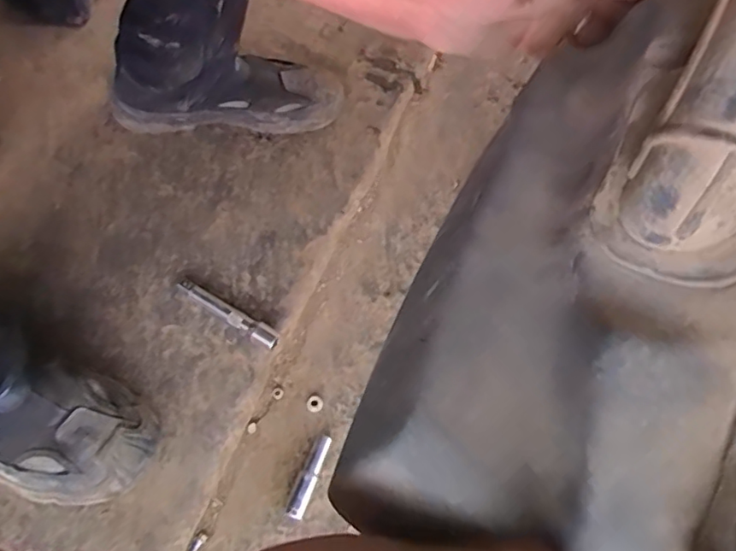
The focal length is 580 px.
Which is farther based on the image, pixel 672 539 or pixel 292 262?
pixel 292 262

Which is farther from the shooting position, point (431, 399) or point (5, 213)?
point (5, 213)

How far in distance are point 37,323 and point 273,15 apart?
527 millimetres

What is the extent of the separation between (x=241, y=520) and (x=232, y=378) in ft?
0.44

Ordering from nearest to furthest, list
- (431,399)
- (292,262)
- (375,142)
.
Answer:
(431,399)
(292,262)
(375,142)

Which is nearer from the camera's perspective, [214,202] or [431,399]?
[431,399]

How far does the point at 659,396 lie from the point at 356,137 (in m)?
0.63

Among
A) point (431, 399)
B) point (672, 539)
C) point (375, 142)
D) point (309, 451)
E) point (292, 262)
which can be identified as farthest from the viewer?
point (375, 142)

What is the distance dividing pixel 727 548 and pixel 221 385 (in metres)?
0.52

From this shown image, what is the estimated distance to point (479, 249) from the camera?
0.19 m

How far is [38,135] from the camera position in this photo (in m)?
0.70

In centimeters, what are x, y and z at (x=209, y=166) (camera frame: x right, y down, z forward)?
(-19.1, -13.2, 69.2)

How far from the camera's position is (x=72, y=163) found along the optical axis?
26.98 inches

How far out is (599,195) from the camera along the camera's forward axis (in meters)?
0.17

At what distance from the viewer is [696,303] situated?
0.15 m

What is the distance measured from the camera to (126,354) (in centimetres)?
59.1

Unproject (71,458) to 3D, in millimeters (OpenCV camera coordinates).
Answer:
(-260, 160, 509)

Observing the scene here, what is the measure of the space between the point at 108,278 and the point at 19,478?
213mm

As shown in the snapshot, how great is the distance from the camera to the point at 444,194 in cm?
72.6

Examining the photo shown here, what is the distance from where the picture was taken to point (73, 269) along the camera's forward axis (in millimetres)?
628

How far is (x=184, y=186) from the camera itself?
68.0cm

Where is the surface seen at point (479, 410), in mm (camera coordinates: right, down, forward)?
(30, 36, 159)
